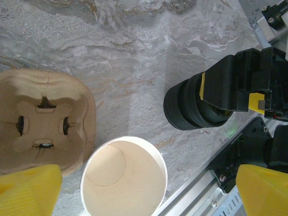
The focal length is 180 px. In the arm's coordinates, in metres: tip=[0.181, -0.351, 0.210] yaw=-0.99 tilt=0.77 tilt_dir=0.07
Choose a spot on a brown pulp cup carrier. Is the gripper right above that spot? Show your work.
Brown pulp cup carrier: pixel (43, 117)
Spot straight below the gripper: (94, 155)
Offset right in the image ≈ -0.068 m
Offset up in the image ≈ 0.047 m
Image right, in the arm's axes = (cos(yaw), sin(yaw)) = (cos(-0.99), sin(-0.99)) = (0.549, -0.836)
Image up, in the arm's axes = (-sin(yaw), cos(yaw)) = (0.836, 0.549)
Move = offset right * image right + offset up * image up = -0.068 * (0.549, -0.836) + 0.047 * (0.836, 0.549) = (0.002, 0.083) m
New position = tip + move = (0.181, -0.351) + (0.002, 0.083) = (0.183, -0.268) m
Length of the move = sqrt(0.002^2 + 0.083^2) = 0.083 m
Lined up (within 0.02 m)? 0.083 >= 0.02, so no
